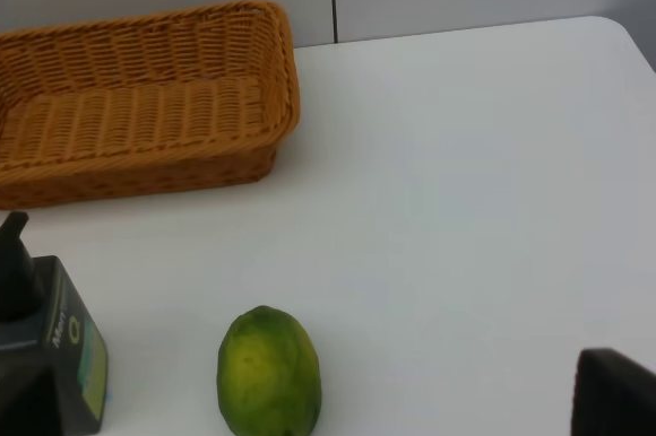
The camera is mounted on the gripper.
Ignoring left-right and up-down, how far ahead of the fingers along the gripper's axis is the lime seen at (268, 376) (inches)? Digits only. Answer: 7.8
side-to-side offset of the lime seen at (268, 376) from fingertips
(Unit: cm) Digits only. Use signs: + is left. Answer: 1.7
